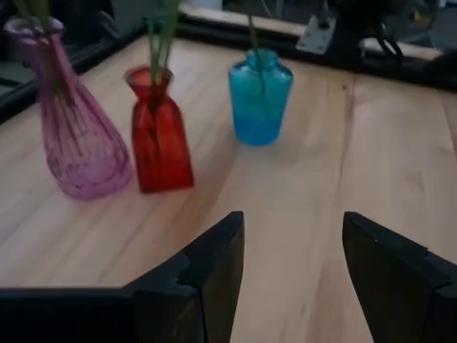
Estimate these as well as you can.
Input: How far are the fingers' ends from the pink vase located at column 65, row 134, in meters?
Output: about 0.228 meters
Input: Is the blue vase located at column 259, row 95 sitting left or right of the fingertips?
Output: left
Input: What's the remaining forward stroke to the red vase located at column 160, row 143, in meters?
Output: about 0.166 meters
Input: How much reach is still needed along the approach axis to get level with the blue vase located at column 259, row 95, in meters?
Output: about 0.230 meters
